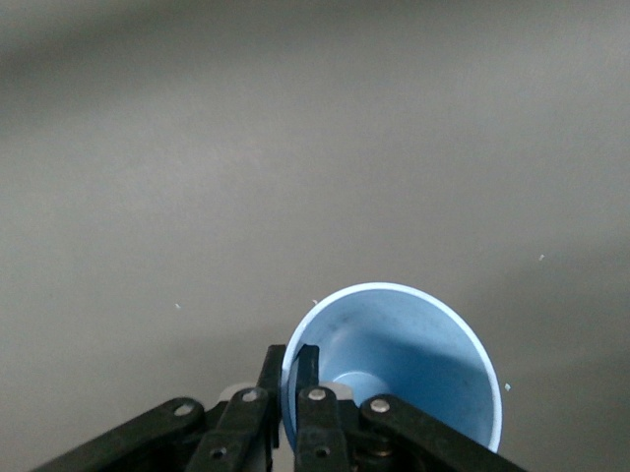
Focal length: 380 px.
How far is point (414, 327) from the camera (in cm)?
17.5
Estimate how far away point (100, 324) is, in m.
0.52
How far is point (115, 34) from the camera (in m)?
0.47
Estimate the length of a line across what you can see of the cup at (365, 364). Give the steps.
Actual span: about 8.3 cm
Edge pixels: (283, 361), (493, 369)
Span in pixels = sqrt((493 - 283)^2 + (369 - 361)^2) = 210 px
